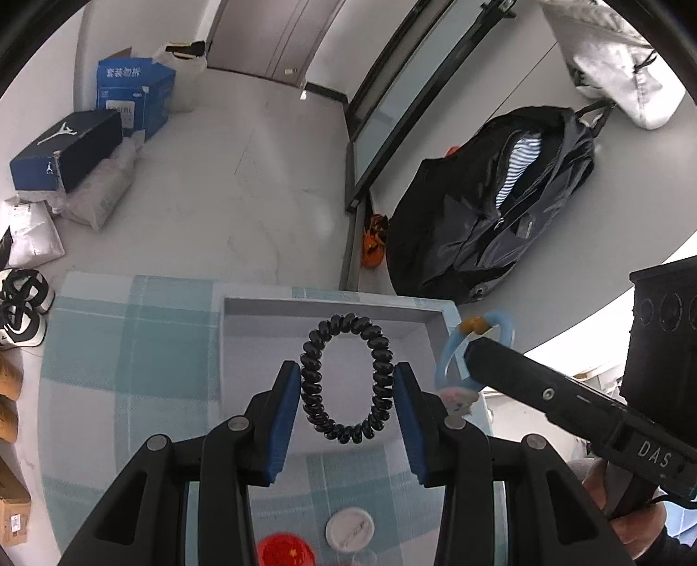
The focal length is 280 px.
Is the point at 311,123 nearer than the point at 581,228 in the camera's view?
No

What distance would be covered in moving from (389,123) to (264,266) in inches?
29.50

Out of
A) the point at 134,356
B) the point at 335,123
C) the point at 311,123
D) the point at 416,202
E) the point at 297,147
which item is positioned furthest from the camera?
the point at 335,123

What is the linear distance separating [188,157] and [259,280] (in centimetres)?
62.8

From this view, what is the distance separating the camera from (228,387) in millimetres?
181

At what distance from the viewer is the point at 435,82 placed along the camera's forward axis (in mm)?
636

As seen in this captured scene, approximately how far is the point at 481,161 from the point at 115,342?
427 mm

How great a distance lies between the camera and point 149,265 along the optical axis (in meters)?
0.612

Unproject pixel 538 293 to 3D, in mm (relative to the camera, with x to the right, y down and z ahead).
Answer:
(325, 11, 399)

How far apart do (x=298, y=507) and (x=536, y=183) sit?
1.596 feet

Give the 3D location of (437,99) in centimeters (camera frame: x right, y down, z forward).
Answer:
(27.3, -57.2, 69.9)

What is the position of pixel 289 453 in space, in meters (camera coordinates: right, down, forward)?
(-0.044, 0.125, 0.176)

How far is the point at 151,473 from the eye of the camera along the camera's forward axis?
47 millimetres

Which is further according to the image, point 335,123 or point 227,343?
point 335,123

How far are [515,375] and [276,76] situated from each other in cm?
239.2

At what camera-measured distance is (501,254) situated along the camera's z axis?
414mm

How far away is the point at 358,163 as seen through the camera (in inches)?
47.94

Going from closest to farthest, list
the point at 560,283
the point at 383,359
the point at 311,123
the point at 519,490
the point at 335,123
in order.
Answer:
the point at 519,490 → the point at 383,359 → the point at 560,283 → the point at 311,123 → the point at 335,123

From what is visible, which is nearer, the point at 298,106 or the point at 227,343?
the point at 227,343

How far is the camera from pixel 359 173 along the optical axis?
1.178m

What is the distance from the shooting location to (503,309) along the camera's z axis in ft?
1.532

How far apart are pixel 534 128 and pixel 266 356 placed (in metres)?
0.465

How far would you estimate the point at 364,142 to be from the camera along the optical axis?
1.223m
